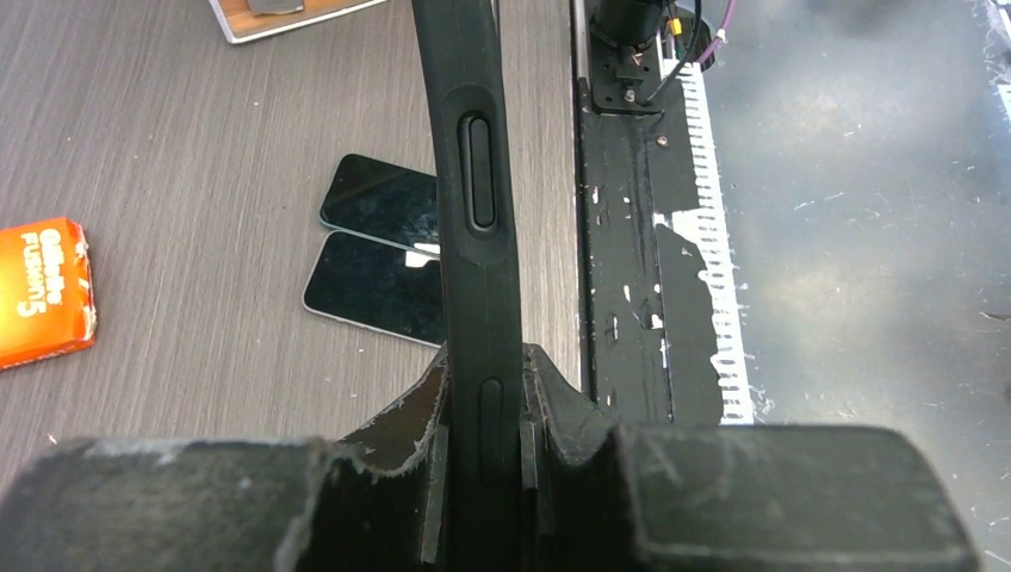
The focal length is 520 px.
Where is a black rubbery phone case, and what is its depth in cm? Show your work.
Pixel: (477, 179)
Endpoints: (441, 242), (514, 235)
Size in pixels = √((514 − 441)² + (242 − 235)²) = 73 px
Physical size ≈ 1.1 cm
Distance = focal length × physical size / size in pixels = 520 × 1.1 / 73 = 7.8 cm
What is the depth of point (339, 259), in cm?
41.3
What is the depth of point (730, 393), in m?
0.415
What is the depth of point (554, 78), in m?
0.506
